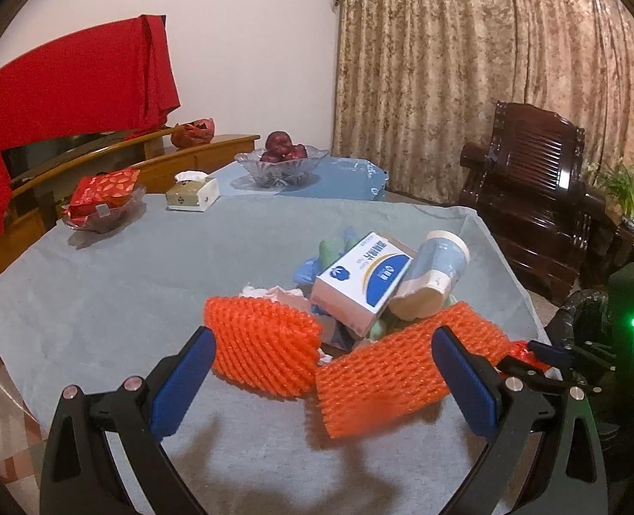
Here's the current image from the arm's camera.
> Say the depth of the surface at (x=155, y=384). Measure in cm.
6.6 centimeters
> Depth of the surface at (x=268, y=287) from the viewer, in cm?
33.3 centimeters
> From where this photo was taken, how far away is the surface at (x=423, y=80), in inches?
67.0 inches
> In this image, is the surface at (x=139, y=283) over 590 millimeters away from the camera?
No
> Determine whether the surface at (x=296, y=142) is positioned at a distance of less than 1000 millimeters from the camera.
No
